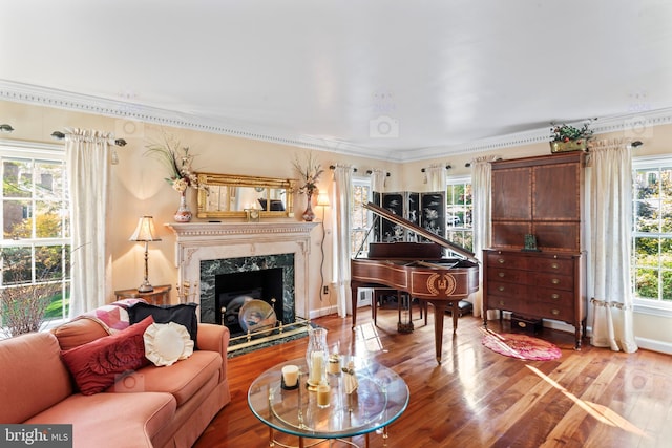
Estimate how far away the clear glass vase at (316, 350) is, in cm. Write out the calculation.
Opposite edges: (318, 326), (313, 388)
Physical span ~ 40.0 cm
Span in the image = sqrt((318 - 313)**2 + (388 - 326)**2) = 62 px
Focal length ~ 340 px
Distance = focal length * physical span / span in the image = 340 * 40.0 / 62 = 219.4 cm
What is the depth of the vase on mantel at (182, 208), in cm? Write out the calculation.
Opposite edges: (184, 189), (184, 222)
Physical span ~ 36.8 cm
Span in the image = 222 - 189 = 33 px
Distance = focal length * physical span / span in the image = 340 * 36.8 / 33 = 379.2 cm
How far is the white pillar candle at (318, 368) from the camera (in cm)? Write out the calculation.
Opposite edges: (318, 351), (316, 385)
Physical span ~ 21.9 cm
Span in the image = sqrt((318 - 316)**2 + (385 - 351)**2) = 34 px
Distance = focal length * physical span / span in the image = 340 * 21.9 / 34 = 219.0 cm
